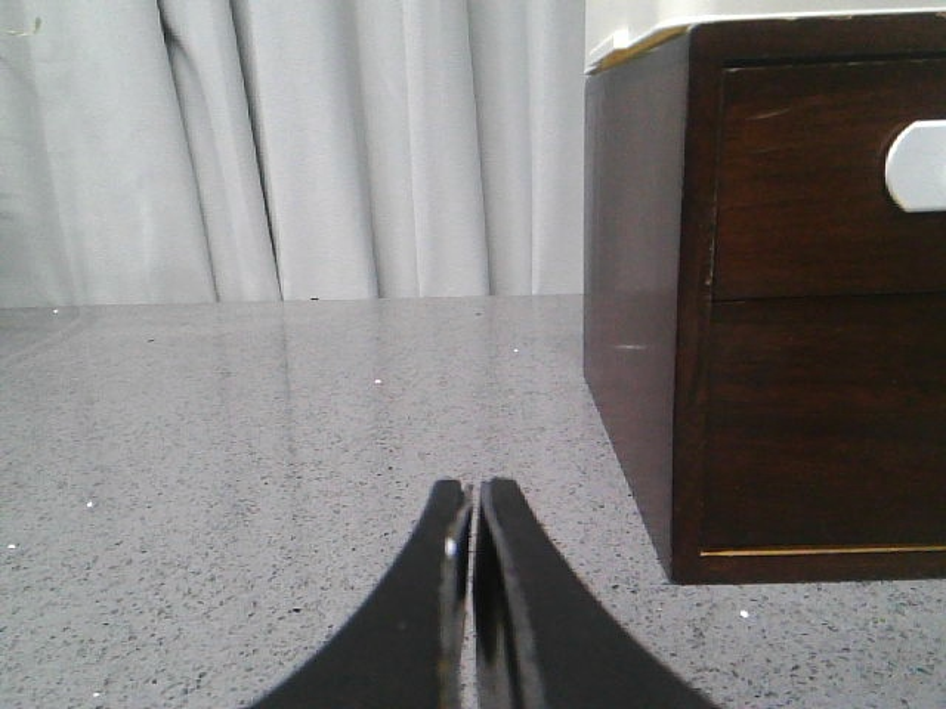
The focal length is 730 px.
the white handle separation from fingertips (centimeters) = 21.5
